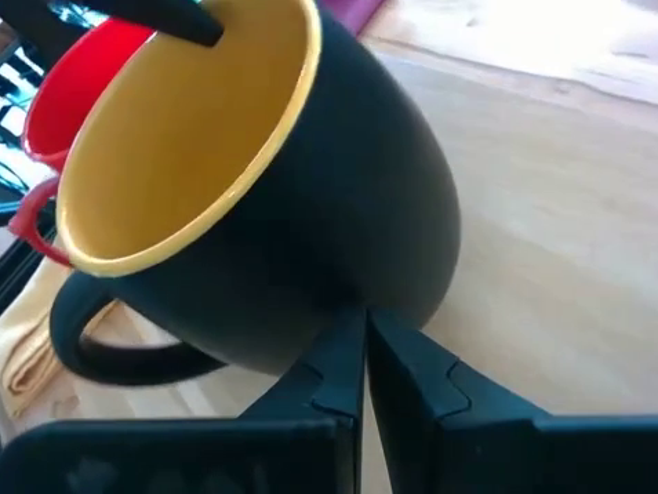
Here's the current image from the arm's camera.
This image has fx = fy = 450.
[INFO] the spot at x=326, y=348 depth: 8.1cm
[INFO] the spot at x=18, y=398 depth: 45.6cm
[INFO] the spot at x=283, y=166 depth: 9.4cm
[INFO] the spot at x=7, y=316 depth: 52.2cm
